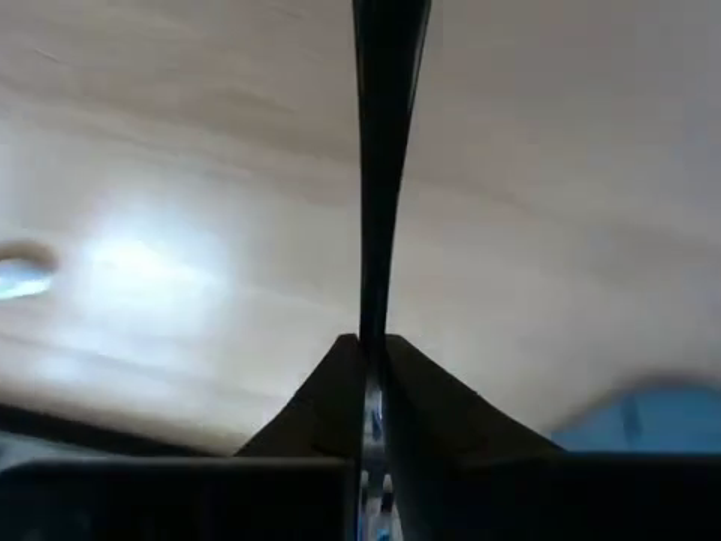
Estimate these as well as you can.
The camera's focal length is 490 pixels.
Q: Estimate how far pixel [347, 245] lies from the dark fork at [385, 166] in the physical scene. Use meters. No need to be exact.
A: 0.08 meters.
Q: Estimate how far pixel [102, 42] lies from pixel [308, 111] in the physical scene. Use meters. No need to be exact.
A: 0.05 meters.
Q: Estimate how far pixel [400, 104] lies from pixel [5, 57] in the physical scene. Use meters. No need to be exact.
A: 0.11 meters.
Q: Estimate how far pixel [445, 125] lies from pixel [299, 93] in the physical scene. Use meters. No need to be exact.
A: 0.04 meters.
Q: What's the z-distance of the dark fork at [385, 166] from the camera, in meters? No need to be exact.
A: 0.09 meters.
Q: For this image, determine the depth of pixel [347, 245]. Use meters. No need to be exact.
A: 0.17 meters.
